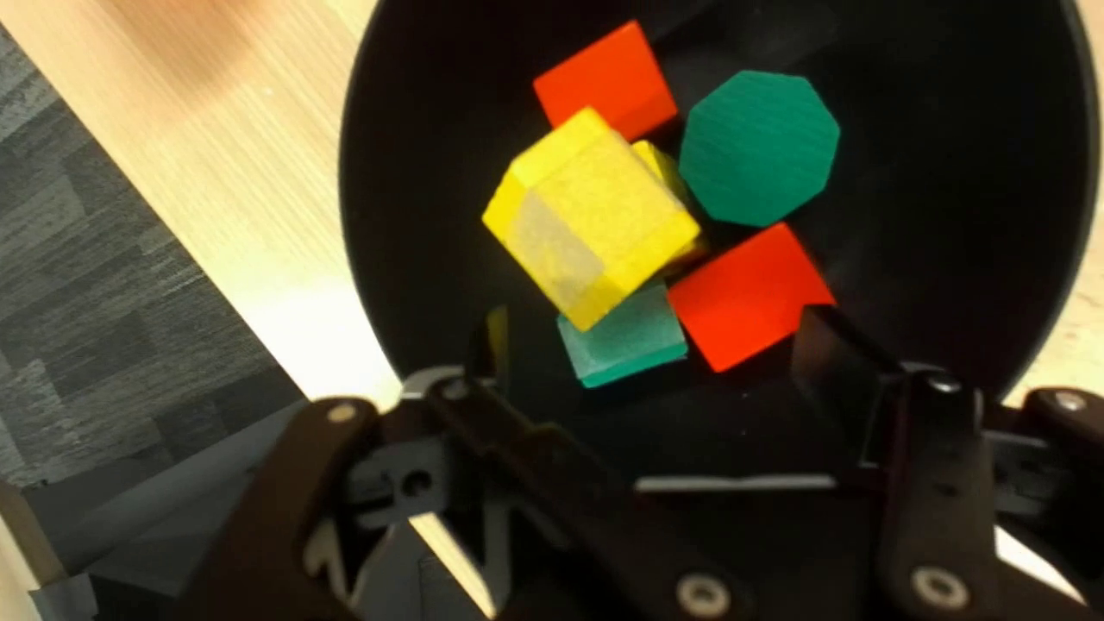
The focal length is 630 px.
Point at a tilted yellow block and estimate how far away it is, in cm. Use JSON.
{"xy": [595, 219], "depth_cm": 14.5}
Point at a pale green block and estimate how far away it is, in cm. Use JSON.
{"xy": [626, 337], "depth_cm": 17.7}
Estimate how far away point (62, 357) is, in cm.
162.5
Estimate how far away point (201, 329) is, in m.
1.443
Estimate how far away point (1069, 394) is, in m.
0.114
